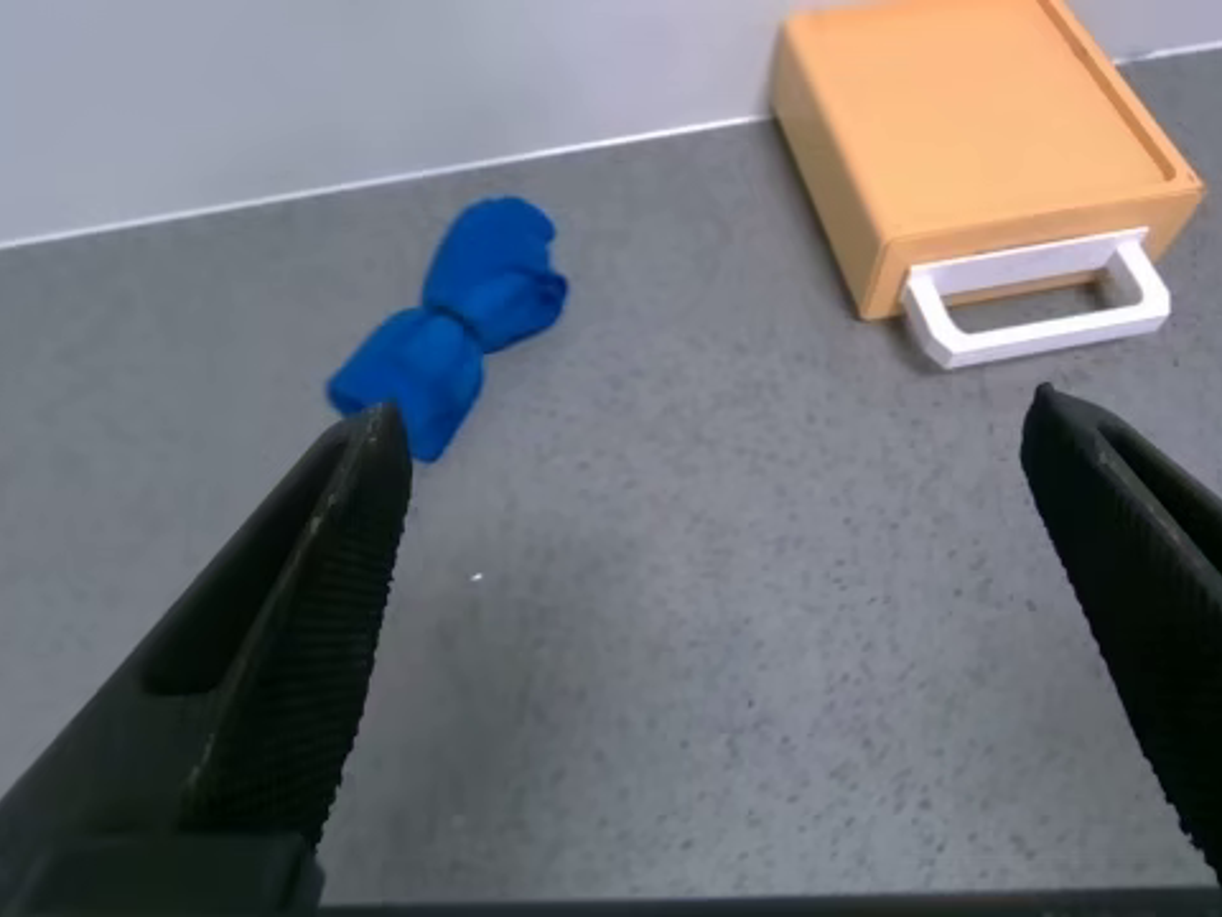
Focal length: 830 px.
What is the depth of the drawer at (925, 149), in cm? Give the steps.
True size ~ 21.0 cm
Edges: (800, 172), (1143, 111)
Size in pixels = sqrt((1143 - 800)**2 + (172 - 111)**2) = 348 px
Distance = focal length * true size / size in pixels = 830 * 21.0 / 348 = 50.1 cm
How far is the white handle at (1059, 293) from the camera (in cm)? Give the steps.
True size ~ 15.0 cm
Edges: (908, 322), (1156, 276)
Size in pixels = sqrt((1156 - 908)**2 + (322 - 276)**2) = 252 px
Distance = focal length * true size / size in pixels = 830 * 15.0 / 252 = 49.4 cm
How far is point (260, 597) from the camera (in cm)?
8.3
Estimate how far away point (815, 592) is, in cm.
43.6
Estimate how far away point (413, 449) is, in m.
0.473
